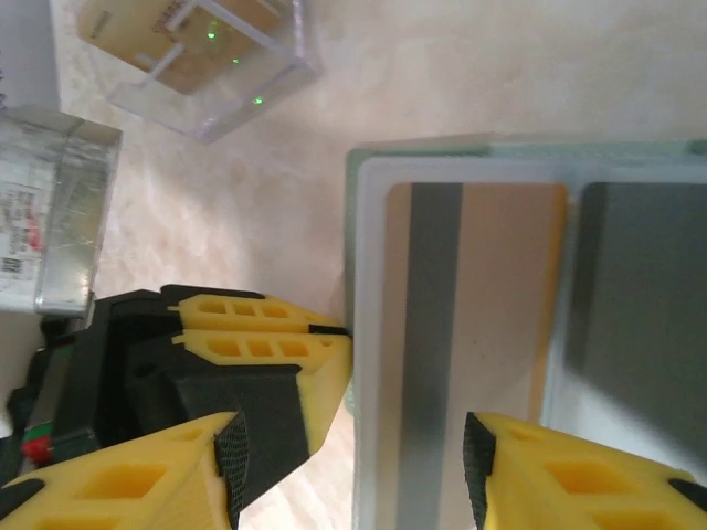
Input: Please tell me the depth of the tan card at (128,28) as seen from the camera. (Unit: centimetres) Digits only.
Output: 18.2
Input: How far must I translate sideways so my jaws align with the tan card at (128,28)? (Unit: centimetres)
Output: 9.5 left
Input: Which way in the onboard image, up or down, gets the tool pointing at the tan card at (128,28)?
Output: up
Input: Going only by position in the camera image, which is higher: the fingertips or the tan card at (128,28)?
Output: the tan card at (128,28)
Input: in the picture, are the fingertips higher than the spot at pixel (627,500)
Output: yes
